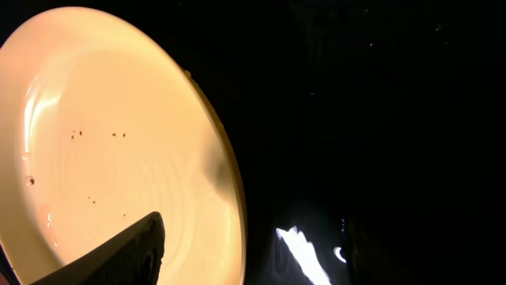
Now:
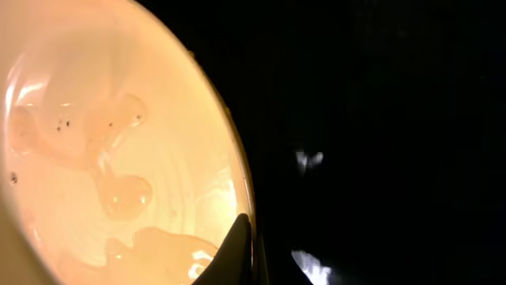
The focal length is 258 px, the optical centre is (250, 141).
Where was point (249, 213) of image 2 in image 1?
moved
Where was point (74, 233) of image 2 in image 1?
[82, 236]
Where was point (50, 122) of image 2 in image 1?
[59, 138]
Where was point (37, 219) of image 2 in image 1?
[50, 224]
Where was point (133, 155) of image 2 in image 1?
[130, 166]
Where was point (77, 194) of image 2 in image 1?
[83, 201]
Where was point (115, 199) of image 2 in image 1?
[116, 205]
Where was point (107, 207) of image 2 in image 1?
[110, 212]
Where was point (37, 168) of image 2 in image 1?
[49, 179]
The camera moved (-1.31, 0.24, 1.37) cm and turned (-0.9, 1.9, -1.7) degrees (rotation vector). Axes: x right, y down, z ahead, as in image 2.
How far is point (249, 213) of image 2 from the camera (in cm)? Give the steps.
In image 1: it moved, so can't triangulate
Estimated depth: about 9.2 cm
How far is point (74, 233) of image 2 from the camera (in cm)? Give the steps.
In image 1: (82, 236)
Lens distortion: small
Without the rotation = (82, 236) rotated by (0.9, -1.9, 1.7) degrees = (68, 228)
Parallax in x = 68 - 74 = -6 px, too small to triangulate
Estimated depth: about 13.4 cm
